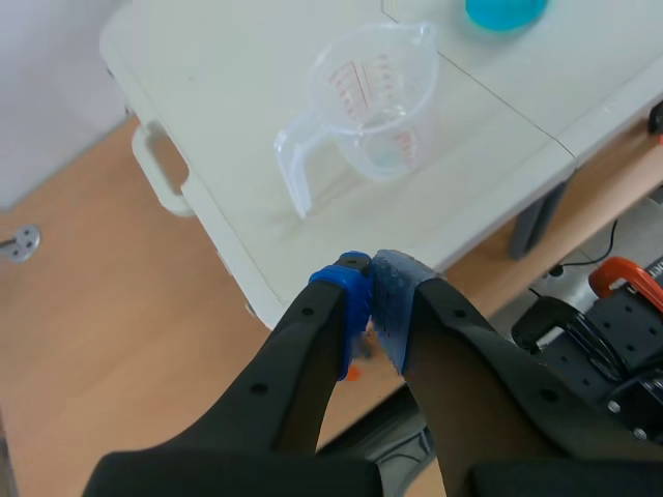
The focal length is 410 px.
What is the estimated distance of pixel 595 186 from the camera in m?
0.495

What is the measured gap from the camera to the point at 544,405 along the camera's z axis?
63 millimetres

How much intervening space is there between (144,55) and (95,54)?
0.283 meters

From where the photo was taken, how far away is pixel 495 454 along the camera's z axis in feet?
0.230

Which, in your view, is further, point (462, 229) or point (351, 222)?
point (351, 222)

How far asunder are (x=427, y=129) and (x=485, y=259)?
24.7 cm

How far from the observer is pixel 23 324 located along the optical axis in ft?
2.175

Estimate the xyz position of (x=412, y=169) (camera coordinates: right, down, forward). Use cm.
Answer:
(6.4, -7.1, 33.4)

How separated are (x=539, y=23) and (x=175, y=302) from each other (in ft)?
1.837

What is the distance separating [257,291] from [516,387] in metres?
0.282

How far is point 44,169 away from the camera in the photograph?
30.11 inches

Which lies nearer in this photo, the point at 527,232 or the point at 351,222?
the point at 351,222

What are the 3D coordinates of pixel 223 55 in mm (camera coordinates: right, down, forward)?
(-124, -223, 449)

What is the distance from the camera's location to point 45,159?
2.478ft

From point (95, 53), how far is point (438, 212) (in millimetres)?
677

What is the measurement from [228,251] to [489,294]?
0.312m

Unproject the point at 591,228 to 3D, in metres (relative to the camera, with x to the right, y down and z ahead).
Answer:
(0.306, -0.034, 0.482)

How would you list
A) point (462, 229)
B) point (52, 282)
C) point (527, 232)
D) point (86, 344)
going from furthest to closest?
1. point (52, 282)
2. point (86, 344)
3. point (527, 232)
4. point (462, 229)

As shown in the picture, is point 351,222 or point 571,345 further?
point 571,345

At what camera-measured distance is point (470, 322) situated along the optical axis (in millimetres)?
87

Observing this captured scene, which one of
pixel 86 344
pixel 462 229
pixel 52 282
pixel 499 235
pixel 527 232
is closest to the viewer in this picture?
pixel 462 229

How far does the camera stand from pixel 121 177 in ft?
2.378

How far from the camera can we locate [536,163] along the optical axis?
312 millimetres
